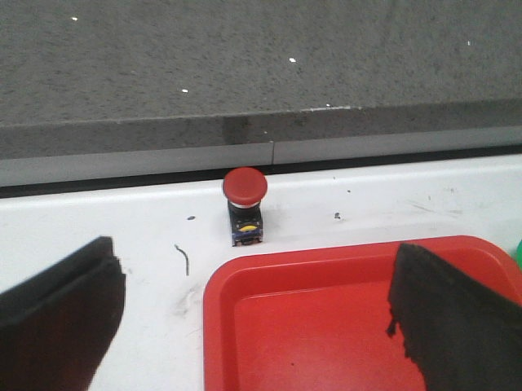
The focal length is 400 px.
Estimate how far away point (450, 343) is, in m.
0.080
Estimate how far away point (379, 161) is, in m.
0.463
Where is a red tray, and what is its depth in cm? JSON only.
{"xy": [296, 321], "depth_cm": 34.1}
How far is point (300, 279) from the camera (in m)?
0.351
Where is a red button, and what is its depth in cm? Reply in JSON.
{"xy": [245, 185], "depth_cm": 34.0}
